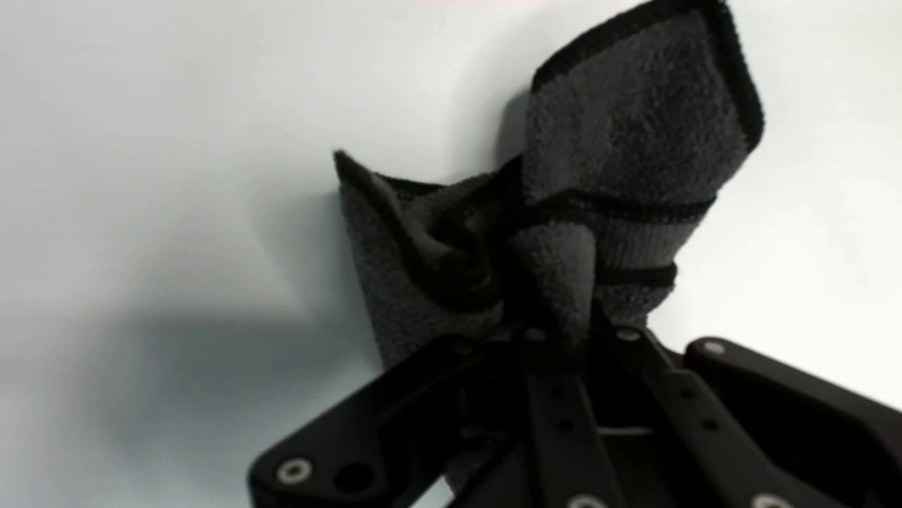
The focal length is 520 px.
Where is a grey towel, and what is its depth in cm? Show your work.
Location: (581, 217)
Edge pixels: (355, 260), (763, 123)
Size in the image = √((763 − 355)² + (260 − 123)²) = 430 px
Physical size ≈ 11.7 cm
Depth = focal length × physical size ÷ size in the image = 520 × 11.7 ÷ 430 = 14.1 cm
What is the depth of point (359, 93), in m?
0.167
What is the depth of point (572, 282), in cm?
13.9
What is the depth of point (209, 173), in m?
0.165
